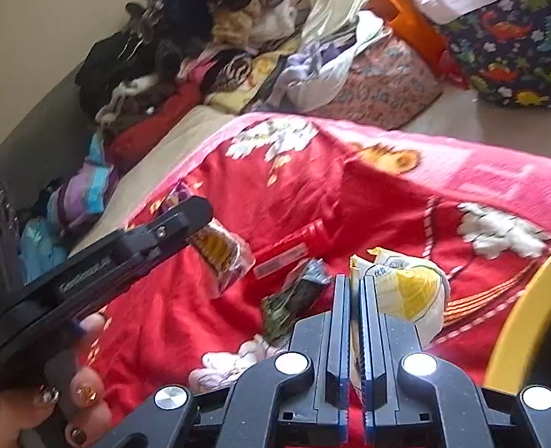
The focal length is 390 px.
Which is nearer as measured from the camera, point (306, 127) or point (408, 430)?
point (408, 430)

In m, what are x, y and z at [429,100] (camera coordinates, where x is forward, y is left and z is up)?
(1.408, -0.613, 0.501)

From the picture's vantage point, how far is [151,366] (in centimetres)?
37.9

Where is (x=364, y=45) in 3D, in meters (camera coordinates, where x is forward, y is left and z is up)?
(1.305, -0.315, 0.669)

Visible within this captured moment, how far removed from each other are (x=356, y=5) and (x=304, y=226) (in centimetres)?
144.5

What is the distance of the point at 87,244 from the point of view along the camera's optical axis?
1.200m

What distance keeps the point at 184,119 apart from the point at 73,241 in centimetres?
70.5

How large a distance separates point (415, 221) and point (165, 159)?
3.560ft

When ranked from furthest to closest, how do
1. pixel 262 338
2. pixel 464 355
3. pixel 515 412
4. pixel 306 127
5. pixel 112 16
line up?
pixel 112 16 → pixel 306 127 → pixel 262 338 → pixel 464 355 → pixel 515 412

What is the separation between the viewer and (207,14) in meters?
1.599

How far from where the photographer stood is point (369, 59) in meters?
1.314

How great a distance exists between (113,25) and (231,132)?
186.7cm

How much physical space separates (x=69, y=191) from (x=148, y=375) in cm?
116.7

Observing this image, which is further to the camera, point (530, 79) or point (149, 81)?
point (149, 81)

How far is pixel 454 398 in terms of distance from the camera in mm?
64

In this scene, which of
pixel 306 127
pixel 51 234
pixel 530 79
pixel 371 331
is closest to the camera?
pixel 371 331

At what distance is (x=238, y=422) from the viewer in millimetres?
67

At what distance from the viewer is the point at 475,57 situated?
3.272 feet

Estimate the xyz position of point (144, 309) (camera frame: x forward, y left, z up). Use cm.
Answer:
(49.5, 18.1, -11.6)

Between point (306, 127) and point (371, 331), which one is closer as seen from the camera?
point (371, 331)

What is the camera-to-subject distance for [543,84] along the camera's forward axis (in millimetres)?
879

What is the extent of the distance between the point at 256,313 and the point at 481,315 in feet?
0.673

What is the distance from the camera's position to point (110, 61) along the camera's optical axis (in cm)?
171.9
